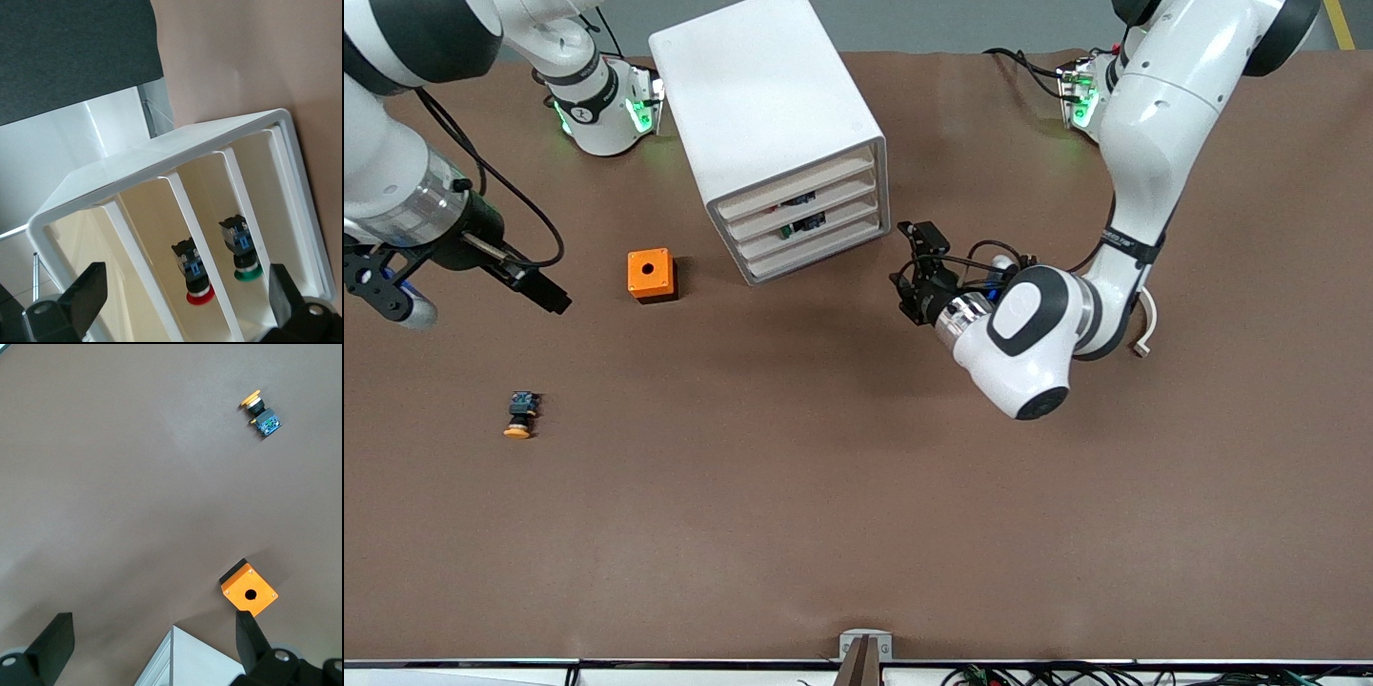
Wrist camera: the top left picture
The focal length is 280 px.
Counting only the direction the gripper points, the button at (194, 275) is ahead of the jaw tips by 0.17 meters.
